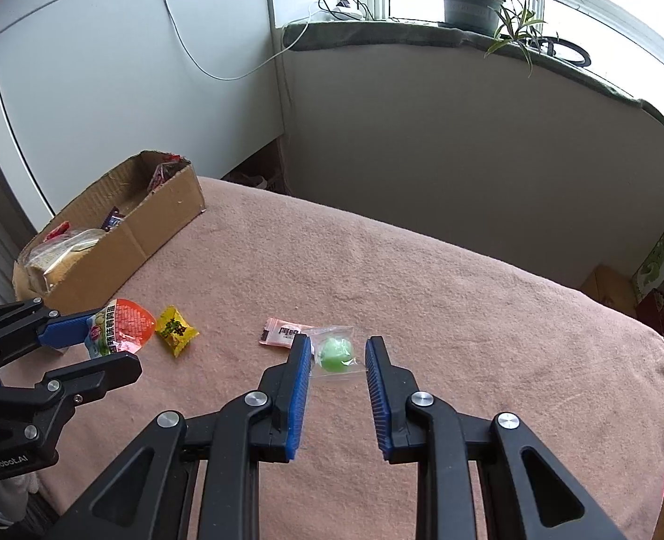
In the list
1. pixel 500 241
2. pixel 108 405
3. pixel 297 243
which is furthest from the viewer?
pixel 500 241

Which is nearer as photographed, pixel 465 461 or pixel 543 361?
pixel 465 461

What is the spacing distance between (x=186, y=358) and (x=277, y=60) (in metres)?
0.72

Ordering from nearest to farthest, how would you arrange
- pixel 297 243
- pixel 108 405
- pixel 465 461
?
pixel 465 461 → pixel 108 405 → pixel 297 243

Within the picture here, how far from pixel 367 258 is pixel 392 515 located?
0.20m

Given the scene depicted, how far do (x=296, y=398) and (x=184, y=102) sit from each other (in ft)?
1.92

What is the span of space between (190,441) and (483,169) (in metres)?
0.69

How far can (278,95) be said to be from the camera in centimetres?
67.4

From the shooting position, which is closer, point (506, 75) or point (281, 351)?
point (281, 351)

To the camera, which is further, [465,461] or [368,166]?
[368,166]

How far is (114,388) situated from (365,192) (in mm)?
757

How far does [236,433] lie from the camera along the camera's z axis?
0.06 meters

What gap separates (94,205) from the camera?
304mm

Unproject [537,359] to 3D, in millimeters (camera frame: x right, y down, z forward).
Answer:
(160, 70, 176)

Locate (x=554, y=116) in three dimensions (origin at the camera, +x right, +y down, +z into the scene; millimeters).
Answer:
(448, -310, 388)

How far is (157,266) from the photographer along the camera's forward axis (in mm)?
264

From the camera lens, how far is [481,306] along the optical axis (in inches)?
8.42

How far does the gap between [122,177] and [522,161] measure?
0.75 meters

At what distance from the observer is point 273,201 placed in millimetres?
314

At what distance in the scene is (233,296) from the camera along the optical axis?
236mm

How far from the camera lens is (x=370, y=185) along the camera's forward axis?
29.56 inches

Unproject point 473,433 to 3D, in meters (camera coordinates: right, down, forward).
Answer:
(0.040, 0.046, 0.065)

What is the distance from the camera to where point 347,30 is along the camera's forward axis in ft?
1.54
